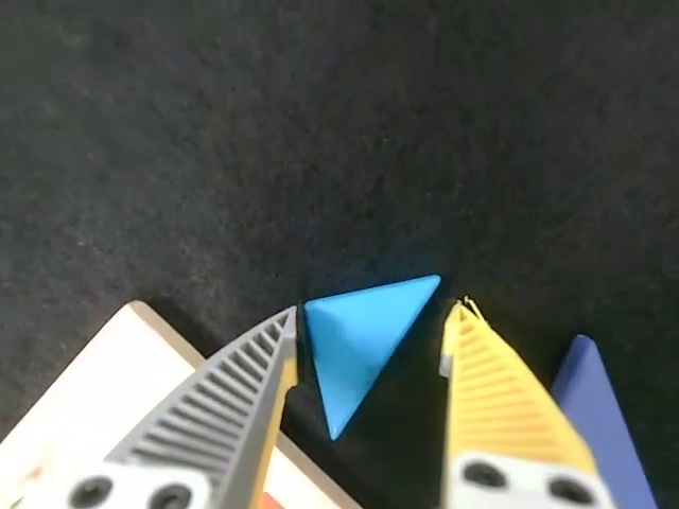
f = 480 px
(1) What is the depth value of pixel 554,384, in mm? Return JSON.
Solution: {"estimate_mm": 119}
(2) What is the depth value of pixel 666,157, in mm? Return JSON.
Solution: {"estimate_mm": 119}
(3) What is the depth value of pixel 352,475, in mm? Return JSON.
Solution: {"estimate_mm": 126}
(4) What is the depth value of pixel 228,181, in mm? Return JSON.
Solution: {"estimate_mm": 124}
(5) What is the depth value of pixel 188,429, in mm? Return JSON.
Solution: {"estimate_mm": 84}
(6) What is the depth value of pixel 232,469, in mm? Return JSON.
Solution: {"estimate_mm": 75}
